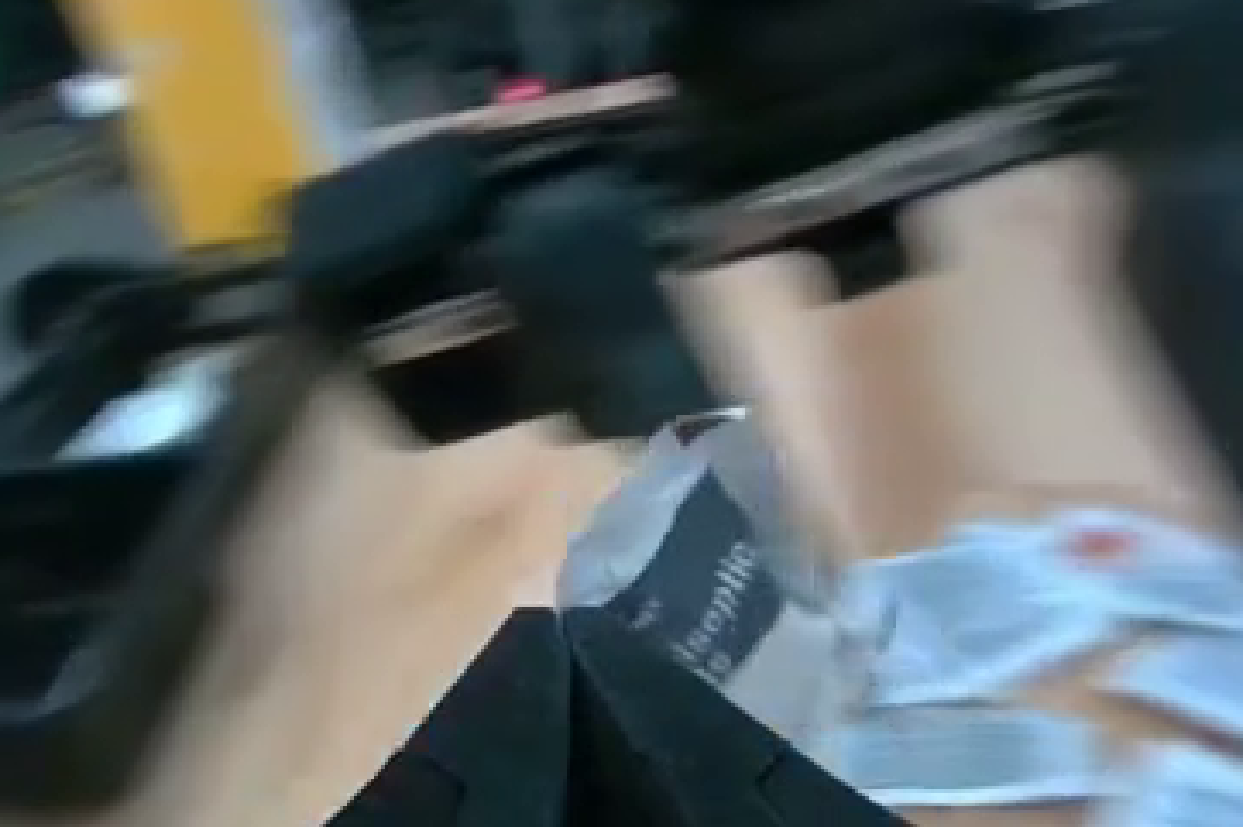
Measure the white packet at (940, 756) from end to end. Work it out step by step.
Physical size ~ 5.6 cm
Edge pixels: (839, 756), (1100, 756)
Size in pixels = 1100 - 839 = 261 px
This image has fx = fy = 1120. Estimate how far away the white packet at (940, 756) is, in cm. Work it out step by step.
Depth = focal length * physical size / size in pixels = 1120 * 5.6 / 261 = 24.0 cm
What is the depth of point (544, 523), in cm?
37.0
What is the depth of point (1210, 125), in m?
0.158
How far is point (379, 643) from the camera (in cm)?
34.0
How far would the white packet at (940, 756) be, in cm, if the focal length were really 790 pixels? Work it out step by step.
Depth = focal length * physical size / size in pixels = 790 * 5.6 / 261 = 17.0 cm
